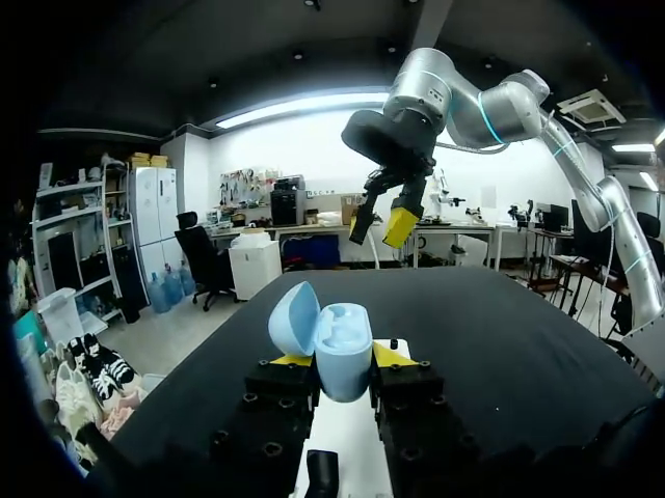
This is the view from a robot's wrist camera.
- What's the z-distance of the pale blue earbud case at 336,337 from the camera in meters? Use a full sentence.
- Measured from the camera, the pale blue earbud case at 336,337 is 0.09m away.
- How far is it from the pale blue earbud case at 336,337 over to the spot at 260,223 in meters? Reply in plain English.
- Straight-line distance, the pale blue earbud case at 336,337 to the spot at 260,223: 3.20m.
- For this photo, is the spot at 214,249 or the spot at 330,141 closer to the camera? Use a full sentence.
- In this photo, of the spot at 214,249 and the spot at 330,141, the one closer to the camera is the spot at 214,249.
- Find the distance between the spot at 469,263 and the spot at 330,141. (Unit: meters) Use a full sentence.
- The actual distance between the spot at 469,263 and the spot at 330,141 is close to 2.59m.
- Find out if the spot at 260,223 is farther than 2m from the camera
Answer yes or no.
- yes
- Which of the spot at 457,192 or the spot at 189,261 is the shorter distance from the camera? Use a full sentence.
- Out of the spot at 457,192 and the spot at 189,261, closest to the camera is the spot at 189,261.
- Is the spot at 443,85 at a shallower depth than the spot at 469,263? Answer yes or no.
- yes
